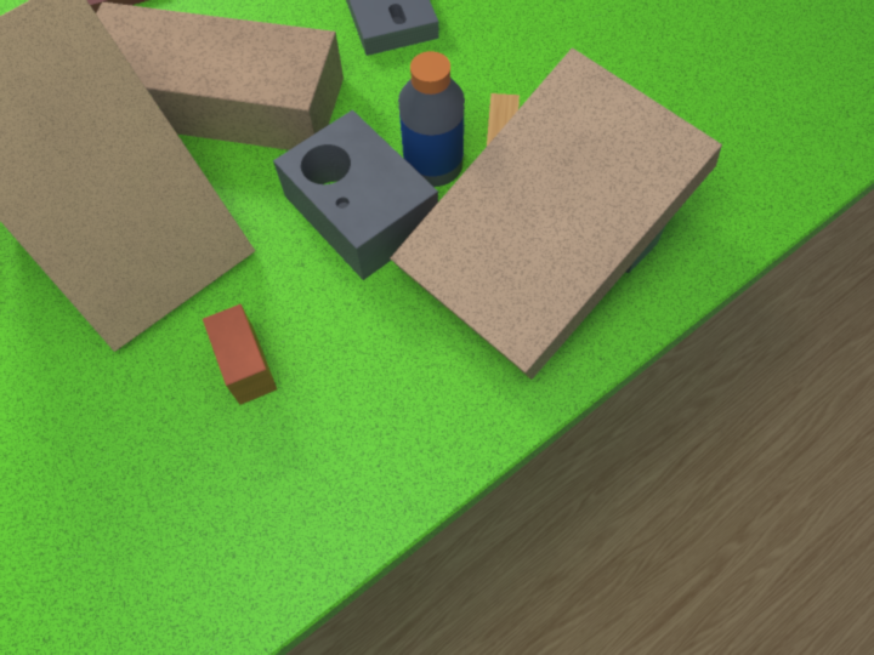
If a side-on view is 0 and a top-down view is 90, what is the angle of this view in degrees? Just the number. 64
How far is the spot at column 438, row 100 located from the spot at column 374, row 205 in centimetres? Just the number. 9.3
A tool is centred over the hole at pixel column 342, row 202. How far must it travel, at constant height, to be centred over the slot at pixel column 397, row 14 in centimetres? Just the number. 23.8
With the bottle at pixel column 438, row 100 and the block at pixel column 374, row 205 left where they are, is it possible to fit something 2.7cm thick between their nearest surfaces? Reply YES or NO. NO.
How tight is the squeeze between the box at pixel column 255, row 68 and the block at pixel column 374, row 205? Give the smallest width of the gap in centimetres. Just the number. 1.7
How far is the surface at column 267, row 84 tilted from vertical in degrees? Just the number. 90
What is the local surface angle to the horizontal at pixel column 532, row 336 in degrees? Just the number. 19
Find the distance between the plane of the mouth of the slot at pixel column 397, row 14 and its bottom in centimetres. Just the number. 1.6
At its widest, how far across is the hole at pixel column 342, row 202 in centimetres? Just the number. 1.1
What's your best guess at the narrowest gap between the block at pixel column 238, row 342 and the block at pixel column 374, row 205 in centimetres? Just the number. 9.1
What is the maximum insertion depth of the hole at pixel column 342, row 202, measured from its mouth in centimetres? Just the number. 0.7
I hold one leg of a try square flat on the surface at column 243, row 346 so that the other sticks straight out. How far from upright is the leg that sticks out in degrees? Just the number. 0
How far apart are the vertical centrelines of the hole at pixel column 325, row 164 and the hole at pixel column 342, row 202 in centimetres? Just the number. 4.0
